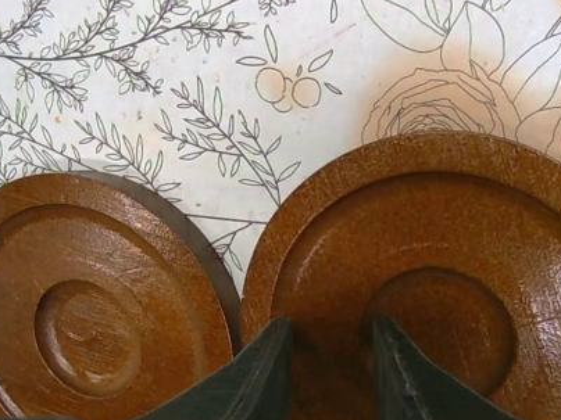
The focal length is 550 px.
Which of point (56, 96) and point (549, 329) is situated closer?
point (549, 329)

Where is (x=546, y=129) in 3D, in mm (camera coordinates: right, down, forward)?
(65, -20, 130)

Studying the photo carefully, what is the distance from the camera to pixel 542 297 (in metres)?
0.127

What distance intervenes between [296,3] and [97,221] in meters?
0.086

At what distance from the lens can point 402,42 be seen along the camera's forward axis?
0.459ft

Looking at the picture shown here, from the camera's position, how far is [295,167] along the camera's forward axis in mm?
155

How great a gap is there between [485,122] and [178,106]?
87 mm

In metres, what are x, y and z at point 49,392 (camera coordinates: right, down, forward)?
(-0.080, 0.063, 0.191)

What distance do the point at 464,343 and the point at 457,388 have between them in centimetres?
5.1

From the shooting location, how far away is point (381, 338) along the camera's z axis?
12.2 cm

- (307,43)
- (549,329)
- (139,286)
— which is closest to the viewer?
(549,329)

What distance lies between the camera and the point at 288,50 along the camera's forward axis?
15.1 cm

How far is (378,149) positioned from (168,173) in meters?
0.068

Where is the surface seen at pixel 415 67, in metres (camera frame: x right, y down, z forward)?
(0.035, -0.036, 0.139)

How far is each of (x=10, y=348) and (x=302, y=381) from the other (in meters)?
0.107

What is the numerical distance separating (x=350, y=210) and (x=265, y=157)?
0.104ft

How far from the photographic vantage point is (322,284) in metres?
0.147

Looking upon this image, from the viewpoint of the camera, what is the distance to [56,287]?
7.28 inches

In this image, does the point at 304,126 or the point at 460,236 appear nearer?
the point at 460,236

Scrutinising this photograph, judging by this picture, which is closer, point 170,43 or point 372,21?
point 372,21

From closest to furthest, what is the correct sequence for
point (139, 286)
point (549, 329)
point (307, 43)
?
point (549, 329) < point (307, 43) < point (139, 286)

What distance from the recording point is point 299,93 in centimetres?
15.2

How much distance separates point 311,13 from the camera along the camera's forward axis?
147mm
